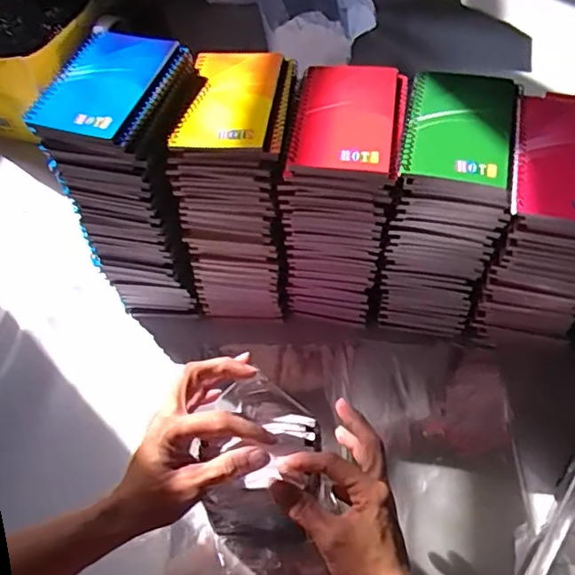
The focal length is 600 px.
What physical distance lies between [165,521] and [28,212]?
1.705 feet

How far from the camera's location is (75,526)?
40.4cm

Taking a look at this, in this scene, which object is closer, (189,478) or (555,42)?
(189,478)

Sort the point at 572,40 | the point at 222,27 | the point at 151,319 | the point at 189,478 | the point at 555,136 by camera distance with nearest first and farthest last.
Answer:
the point at 189,478 < the point at 555,136 < the point at 151,319 < the point at 572,40 < the point at 222,27

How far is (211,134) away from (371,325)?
0.895ft

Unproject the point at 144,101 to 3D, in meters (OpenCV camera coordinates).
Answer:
(-0.116, -0.151, 0.487)

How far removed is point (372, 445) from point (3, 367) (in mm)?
408

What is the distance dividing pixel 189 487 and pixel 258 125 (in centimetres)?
28.8

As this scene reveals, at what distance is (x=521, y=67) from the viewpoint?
888 mm

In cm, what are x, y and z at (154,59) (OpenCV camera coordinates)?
(-11.2, -19.3, 50.8)

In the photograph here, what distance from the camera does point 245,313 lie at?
65.4 cm

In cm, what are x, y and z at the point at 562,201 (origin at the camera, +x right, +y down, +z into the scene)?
(20.0, -6.2, 43.6)

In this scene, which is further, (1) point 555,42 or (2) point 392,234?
(1) point 555,42

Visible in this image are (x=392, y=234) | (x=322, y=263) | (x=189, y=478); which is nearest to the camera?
(x=189, y=478)

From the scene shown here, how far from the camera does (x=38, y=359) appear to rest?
2.101 ft

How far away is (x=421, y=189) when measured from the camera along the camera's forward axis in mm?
473

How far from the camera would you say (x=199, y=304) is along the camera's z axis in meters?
0.65

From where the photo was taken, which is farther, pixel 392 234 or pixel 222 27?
pixel 222 27

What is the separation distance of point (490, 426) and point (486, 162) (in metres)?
0.35

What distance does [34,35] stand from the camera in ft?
2.54

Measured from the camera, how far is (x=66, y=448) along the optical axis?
0.59m

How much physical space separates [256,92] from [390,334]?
291mm

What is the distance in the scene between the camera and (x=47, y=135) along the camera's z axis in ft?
1.60
